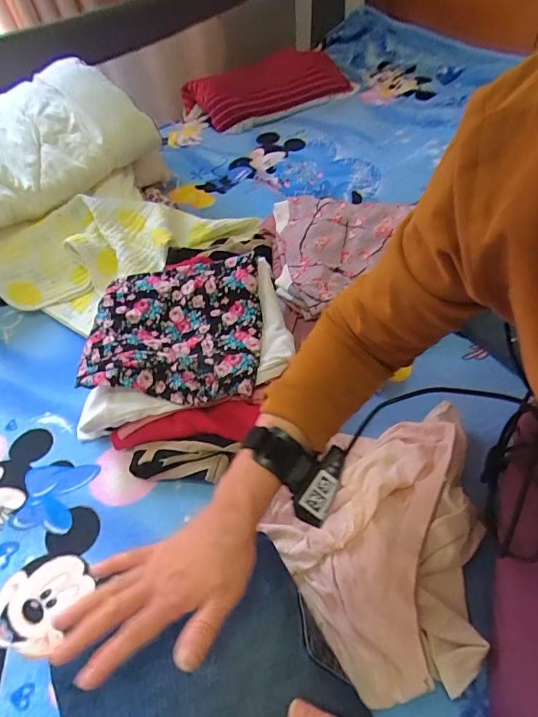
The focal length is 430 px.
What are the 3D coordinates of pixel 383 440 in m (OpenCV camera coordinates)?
(0.143, 0.103, 0.534)

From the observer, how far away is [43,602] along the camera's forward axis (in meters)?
0.479

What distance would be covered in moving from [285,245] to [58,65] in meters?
0.585

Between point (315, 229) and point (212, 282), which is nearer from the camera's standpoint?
point (212, 282)

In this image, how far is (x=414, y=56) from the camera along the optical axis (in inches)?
50.84

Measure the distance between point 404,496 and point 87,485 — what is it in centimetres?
40.3

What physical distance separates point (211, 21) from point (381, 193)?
27.27 inches

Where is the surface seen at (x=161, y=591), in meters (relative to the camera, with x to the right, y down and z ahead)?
(-0.085, 0.183, 0.336)

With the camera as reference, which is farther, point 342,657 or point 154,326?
point 154,326

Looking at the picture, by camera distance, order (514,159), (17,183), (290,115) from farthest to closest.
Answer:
(290,115) > (17,183) > (514,159)

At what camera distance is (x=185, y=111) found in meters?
1.321

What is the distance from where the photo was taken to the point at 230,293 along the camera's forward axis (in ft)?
2.033

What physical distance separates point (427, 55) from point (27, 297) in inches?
51.40

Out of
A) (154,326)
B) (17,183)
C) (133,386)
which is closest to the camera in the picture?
(133,386)

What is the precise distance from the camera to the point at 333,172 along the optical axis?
103.5 centimetres

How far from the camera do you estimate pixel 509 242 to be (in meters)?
0.219

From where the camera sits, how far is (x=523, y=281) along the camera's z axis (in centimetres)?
22.5

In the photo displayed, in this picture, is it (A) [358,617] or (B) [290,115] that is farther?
(B) [290,115]

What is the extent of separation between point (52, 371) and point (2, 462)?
16.1 cm

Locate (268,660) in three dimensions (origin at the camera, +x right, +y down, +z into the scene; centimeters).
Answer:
(-0.1, 26.6, 37.5)

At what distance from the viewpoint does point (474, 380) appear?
618 millimetres

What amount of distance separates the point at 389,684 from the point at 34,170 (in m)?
0.941

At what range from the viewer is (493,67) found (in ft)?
3.889
